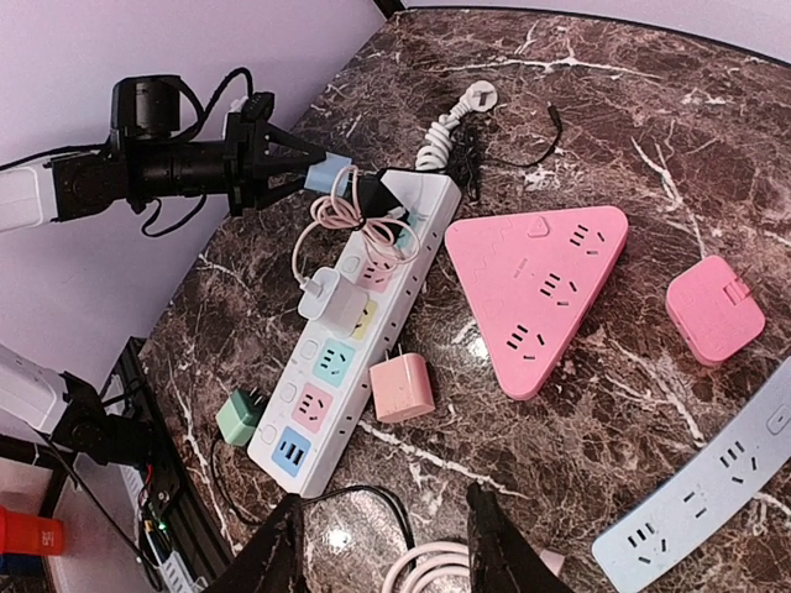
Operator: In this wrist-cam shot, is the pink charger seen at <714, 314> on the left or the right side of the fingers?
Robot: right
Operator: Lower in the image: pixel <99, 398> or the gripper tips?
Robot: the gripper tips
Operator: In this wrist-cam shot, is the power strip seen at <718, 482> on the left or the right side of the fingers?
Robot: right
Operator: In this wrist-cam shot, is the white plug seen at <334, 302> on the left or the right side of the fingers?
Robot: left
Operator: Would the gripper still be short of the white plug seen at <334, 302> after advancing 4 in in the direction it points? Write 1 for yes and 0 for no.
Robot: 1
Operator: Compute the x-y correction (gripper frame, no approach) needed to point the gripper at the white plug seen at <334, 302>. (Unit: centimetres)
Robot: 3.9 cm left and 5.3 cm down
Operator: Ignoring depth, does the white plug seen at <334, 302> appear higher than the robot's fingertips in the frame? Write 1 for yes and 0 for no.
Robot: 1
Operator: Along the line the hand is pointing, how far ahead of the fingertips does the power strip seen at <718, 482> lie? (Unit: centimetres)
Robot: 4.8 cm
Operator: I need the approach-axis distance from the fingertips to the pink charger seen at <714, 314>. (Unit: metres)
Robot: 0.128 m
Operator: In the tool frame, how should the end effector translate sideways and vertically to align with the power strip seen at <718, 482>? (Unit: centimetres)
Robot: 18.8 cm right and 8.1 cm down
